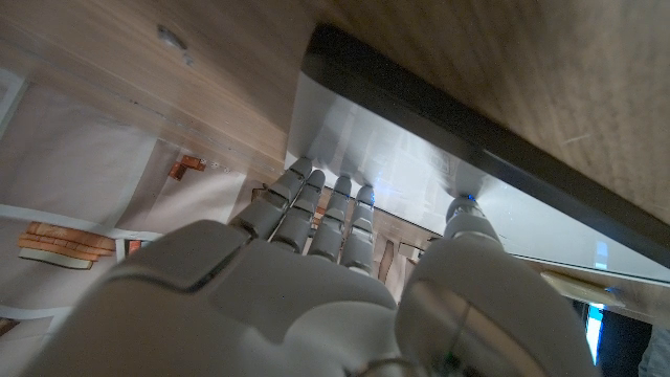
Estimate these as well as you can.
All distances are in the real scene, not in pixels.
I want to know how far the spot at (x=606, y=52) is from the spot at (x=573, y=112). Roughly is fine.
27 mm.
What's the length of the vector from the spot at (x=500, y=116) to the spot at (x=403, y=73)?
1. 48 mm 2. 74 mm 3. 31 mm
1
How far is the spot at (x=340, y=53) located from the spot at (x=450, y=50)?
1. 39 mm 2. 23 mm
1
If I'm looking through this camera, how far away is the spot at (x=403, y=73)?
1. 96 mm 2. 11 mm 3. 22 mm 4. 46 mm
1
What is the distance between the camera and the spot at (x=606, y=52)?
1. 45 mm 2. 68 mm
2
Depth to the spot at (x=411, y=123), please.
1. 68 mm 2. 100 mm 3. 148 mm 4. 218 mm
2
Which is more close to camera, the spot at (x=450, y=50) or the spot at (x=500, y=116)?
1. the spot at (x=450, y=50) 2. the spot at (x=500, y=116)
1
